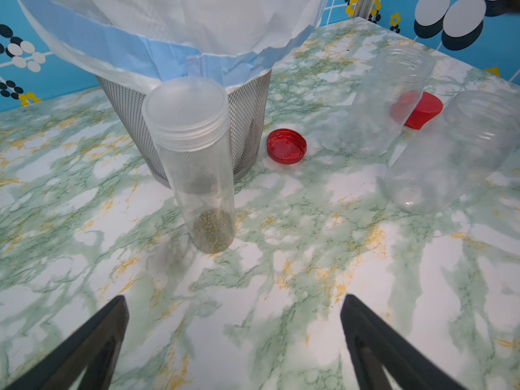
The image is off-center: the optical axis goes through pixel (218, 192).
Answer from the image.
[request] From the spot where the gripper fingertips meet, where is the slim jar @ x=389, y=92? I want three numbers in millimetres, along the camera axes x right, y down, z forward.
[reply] [206, -160, 187]
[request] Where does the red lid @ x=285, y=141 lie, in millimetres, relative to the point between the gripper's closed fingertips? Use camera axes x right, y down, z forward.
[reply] [94, -117, 274]
